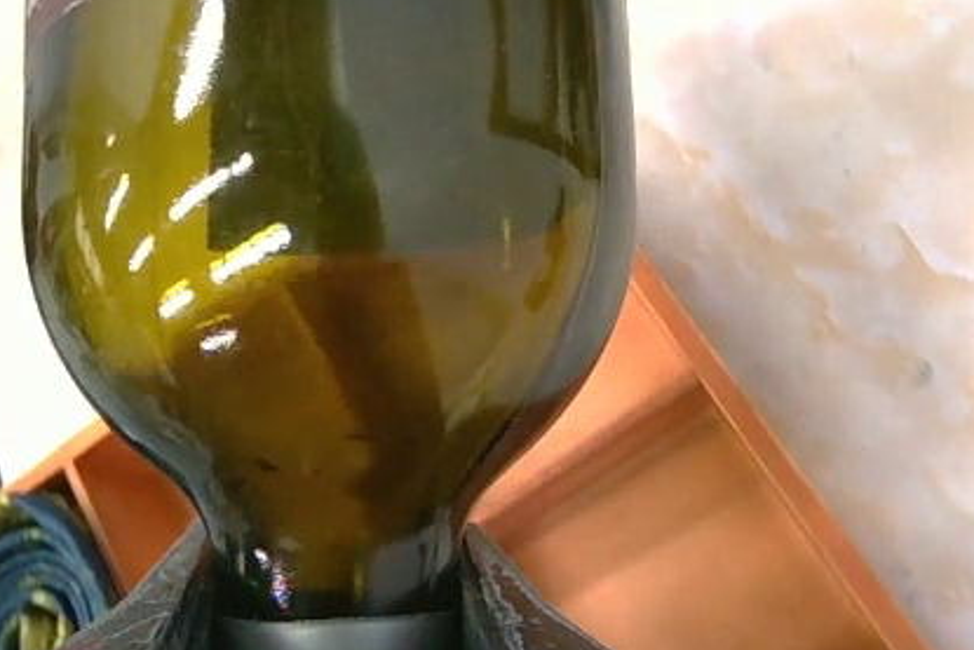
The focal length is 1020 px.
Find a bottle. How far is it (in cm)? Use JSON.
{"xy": [327, 172], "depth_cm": 9.5}
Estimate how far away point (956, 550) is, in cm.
25.7
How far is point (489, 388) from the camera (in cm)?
10.5
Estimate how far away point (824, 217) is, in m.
0.283
